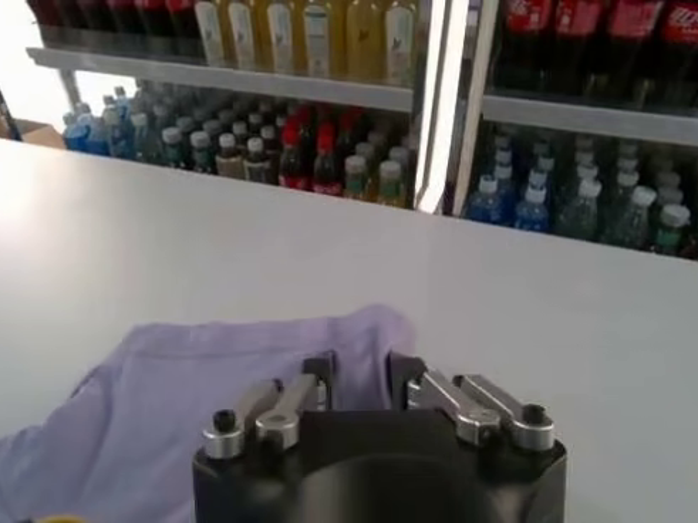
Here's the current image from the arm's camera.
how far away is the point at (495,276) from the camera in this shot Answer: 0.271 meters
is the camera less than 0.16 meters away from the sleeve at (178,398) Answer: no
